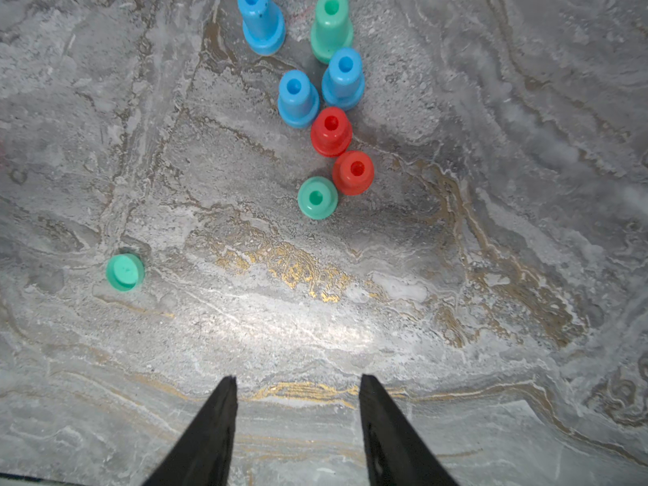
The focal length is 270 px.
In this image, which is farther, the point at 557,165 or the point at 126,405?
the point at 126,405

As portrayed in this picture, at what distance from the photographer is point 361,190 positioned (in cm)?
16.9

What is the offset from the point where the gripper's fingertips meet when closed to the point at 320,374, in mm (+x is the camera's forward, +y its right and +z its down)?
(109, 5, 42)

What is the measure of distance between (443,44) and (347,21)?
0.067m

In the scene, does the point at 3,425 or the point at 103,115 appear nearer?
the point at 103,115

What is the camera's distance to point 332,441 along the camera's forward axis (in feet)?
0.695

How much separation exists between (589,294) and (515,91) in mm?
132

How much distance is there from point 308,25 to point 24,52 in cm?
20.6

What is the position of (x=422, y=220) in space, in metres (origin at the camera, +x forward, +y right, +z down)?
(0.189, 0.065, -0.015)

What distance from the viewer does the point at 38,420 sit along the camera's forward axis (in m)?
0.213

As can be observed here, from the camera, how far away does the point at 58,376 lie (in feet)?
0.681

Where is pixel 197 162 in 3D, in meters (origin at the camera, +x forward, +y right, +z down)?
(0.185, -0.090, -0.053)

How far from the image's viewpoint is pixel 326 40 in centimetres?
15.3

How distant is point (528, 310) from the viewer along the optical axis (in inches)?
7.75

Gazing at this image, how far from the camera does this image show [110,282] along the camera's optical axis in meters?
0.189

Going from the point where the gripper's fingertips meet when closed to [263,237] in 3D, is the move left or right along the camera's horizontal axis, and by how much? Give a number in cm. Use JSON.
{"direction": "left", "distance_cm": 3.6}

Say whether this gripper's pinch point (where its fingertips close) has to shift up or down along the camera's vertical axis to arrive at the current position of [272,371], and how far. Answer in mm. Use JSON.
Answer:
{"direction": "down", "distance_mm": 42}

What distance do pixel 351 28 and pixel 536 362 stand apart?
0.236m

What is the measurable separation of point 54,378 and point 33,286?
0.073m

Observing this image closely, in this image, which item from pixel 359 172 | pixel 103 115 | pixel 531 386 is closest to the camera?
pixel 359 172

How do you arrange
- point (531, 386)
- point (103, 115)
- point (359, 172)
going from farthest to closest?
point (531, 386) → point (103, 115) → point (359, 172)

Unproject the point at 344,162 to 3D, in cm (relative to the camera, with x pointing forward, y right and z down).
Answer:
(15.0, 1.0, -4.1)

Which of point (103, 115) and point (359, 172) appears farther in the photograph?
point (103, 115)

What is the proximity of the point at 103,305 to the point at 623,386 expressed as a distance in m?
0.375

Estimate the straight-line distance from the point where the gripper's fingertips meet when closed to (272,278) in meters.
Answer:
0.107

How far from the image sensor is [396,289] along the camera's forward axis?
0.642 ft

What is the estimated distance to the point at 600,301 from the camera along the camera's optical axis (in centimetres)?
19.5
